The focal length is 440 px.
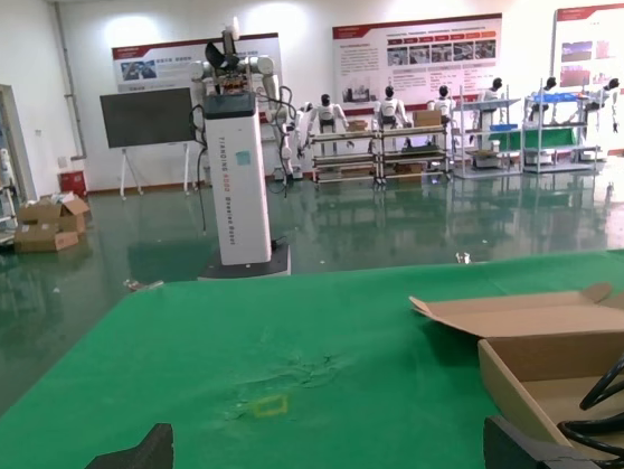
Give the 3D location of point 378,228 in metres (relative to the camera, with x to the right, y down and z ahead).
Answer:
(0.598, -0.049, 4.006)

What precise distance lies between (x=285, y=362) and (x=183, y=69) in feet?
22.208

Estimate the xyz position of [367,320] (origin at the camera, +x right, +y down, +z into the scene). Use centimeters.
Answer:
(8.7, 13.7, 69.8)

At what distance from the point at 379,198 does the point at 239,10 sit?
11.980 feet

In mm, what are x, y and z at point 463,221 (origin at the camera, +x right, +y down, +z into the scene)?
(1378, -121, 4058)

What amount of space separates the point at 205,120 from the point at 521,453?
279.1cm

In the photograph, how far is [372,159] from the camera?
603.6cm

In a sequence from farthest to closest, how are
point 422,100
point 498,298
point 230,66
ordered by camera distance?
point 422,100 > point 230,66 > point 498,298

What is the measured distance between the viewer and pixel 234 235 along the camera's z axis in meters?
2.886

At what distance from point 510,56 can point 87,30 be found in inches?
248.01

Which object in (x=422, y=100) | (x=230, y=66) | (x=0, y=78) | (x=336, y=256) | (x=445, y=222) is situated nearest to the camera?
(x=230, y=66)

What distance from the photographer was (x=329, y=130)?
6.172 meters

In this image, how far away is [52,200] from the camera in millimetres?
4663

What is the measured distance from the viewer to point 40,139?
20.252 feet

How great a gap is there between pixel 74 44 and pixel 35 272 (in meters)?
4.468

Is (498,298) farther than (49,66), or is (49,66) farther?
(49,66)

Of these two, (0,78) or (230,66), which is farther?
(0,78)

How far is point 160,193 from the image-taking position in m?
6.504

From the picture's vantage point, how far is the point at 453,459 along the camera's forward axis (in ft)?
1.340

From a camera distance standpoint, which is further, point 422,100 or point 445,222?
point 422,100

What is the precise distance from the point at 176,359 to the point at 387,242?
3.141 meters

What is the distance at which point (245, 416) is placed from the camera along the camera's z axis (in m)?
0.485

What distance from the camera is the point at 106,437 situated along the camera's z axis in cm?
46.6
